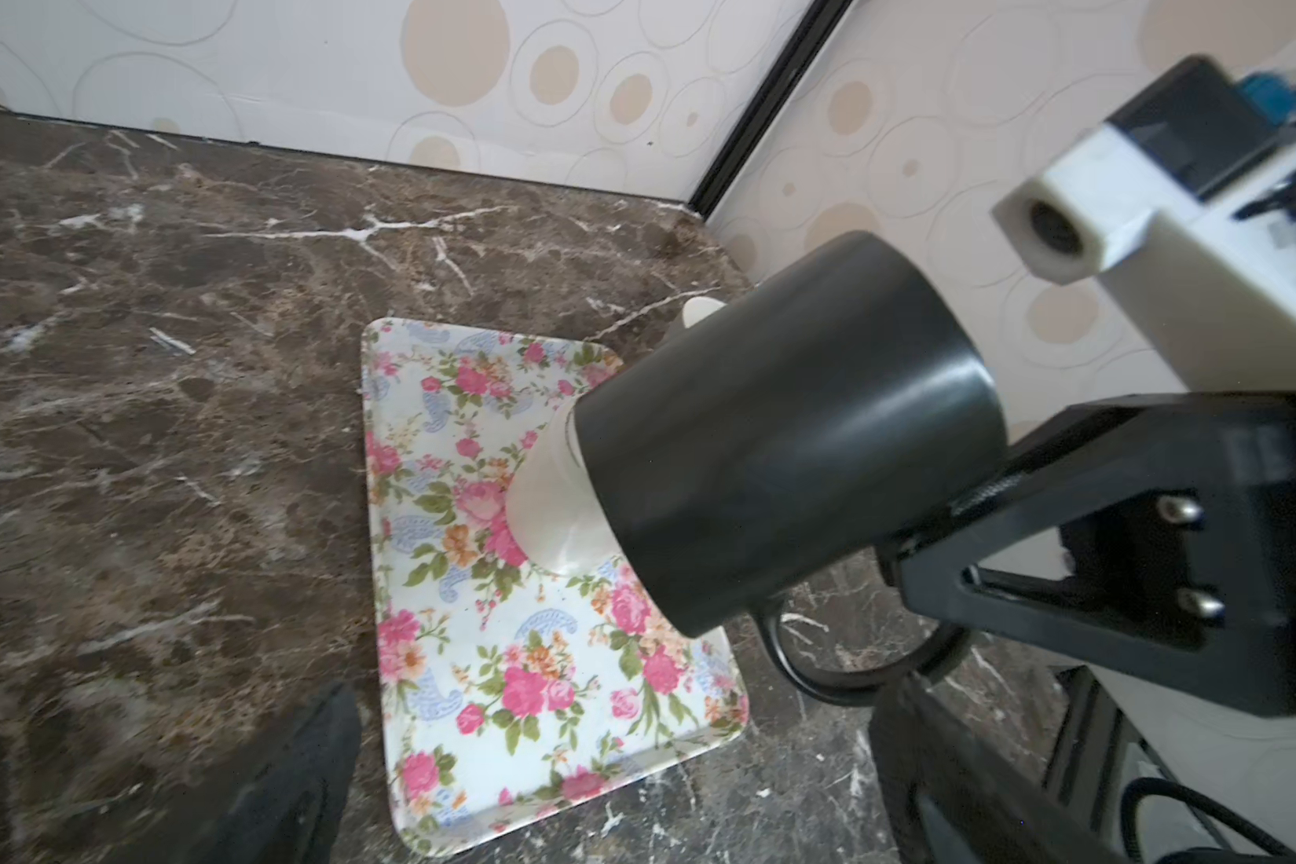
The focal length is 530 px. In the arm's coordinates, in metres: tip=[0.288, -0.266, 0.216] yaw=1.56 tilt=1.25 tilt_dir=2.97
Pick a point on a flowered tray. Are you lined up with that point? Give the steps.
Flowered tray: pixel (549, 693)
Going straight down, the gripper lands at: (389, 848)
Offset right in the picture ≈ 0.067 m
Offset up in the picture ≈ 0.066 m
Picture right, in the arm's axes = (cos(yaw), sin(yaw)) = (cos(1.56), sin(1.56)) = (0.011, 1.000)
Picture up, in the arm's axes = (-sin(yaw), cos(yaw)) = (-1.000, 0.011)
Move = offset right * picture right + offset up * picture up = 0.067 * (0.011, 1.000) + 0.066 * (-1.000, 0.011) = (-0.065, 0.068) m
Target = tip + move = (0.288, -0.266) + (-0.065, 0.068) = (0.223, -0.198) m
Distance to move = sqrt((-0.065)^2 + 0.068^2) = 0.094 m
Lined up (within 0.02 m)? 0.094 >= 0.02, so no
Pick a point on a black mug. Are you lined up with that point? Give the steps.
Black mug: pixel (805, 425)
Going straight down, the gripper lands at: (389, 848)
Offset right in the picture ≈ 0.041 m
Offset up in the picture ≈ 0.060 m
Picture right, in the arm's axes = (cos(yaw), sin(yaw)) = (cos(1.56), sin(1.56)) = (0.011, 1.000)
Picture up, in the arm's axes = (-sin(yaw), cos(yaw)) = (-1.000, 0.011)
Move = offset right * picture right + offset up * picture up = 0.041 * (0.011, 1.000) + 0.060 * (-1.000, 0.011) = (-0.060, 0.042) m
Target = tip + move = (0.288, -0.266) + (-0.060, 0.042) = (0.228, -0.224) m
Distance to move = sqrt((-0.060)^2 + 0.042^2) = 0.073 m
Lined up (within 0.02 m)? 0.073 >= 0.02, so no
